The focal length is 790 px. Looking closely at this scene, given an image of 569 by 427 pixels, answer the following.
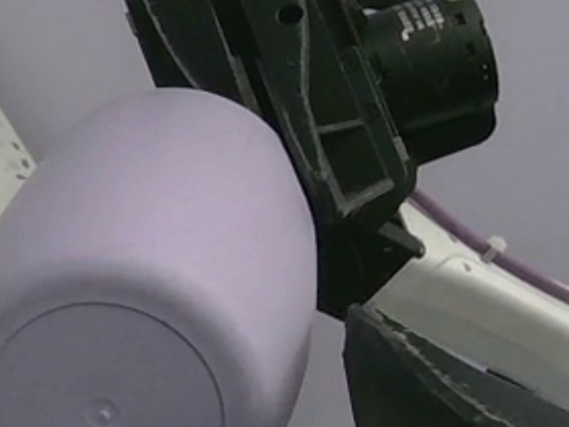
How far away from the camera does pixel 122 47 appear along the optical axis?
963 millimetres

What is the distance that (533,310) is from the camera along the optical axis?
18.20 inches

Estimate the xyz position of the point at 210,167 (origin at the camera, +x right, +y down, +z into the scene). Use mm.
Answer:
(-14, -9, 148)

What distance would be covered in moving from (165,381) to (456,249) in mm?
341

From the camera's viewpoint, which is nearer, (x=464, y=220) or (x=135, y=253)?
(x=135, y=253)

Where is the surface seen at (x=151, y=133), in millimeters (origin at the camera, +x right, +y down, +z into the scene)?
(-27, -16, 158)

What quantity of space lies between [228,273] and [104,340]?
0.021 metres

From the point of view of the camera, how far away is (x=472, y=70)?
34.4 centimetres

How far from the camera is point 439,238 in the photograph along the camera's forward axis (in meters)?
0.434

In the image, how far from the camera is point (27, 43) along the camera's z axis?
1.002 m

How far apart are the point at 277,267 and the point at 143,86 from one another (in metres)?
0.861

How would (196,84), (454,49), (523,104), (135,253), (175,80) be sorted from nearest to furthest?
(135,253)
(196,84)
(175,80)
(454,49)
(523,104)

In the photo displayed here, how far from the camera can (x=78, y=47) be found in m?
0.981

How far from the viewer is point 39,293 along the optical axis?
0.111 meters

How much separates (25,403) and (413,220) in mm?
331

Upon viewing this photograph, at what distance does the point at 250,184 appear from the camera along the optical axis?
0.498ft

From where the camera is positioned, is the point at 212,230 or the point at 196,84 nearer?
the point at 212,230

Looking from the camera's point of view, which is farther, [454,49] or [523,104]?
[523,104]

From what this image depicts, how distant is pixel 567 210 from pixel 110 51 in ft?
1.803

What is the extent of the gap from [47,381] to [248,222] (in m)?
0.043

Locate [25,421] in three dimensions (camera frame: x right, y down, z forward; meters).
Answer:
(-0.039, 0.032, 0.116)

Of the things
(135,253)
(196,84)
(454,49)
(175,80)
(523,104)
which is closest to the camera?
(135,253)

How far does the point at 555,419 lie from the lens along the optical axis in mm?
96
